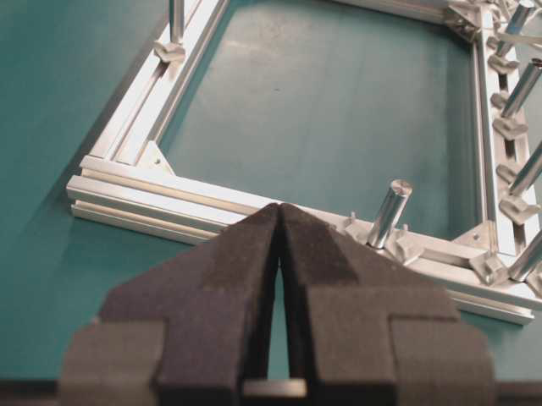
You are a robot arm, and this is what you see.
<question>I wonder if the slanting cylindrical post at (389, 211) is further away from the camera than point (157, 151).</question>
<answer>No.</answer>
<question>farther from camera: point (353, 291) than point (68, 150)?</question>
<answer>No.</answer>
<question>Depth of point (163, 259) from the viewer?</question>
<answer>0.342 m.</answer>
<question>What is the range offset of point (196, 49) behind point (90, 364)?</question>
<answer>0.390 m.</answer>
